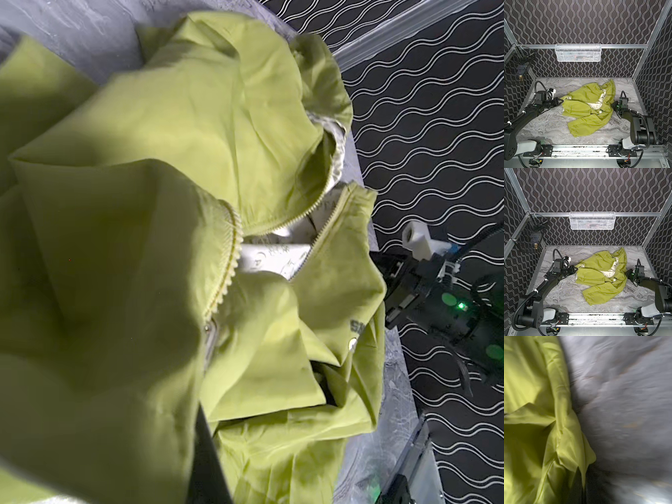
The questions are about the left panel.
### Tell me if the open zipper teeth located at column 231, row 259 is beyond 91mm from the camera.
Yes

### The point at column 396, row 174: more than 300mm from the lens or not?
Yes

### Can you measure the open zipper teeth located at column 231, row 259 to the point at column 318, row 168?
342mm

